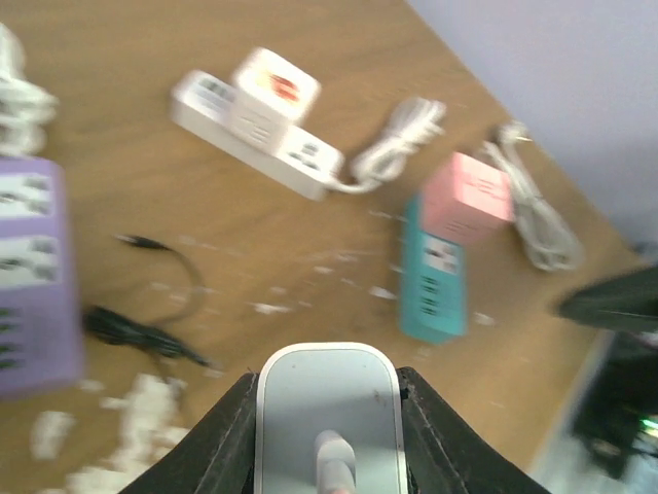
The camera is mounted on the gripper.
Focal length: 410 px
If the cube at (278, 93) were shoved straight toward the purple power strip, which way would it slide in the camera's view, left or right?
Left
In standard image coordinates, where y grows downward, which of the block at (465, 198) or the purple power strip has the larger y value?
The purple power strip
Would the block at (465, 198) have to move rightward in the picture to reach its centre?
No
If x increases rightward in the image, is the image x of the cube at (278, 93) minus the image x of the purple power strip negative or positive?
Positive
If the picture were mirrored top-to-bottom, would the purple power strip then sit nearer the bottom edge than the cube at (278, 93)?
No
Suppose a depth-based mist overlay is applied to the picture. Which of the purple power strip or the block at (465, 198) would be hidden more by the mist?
The block
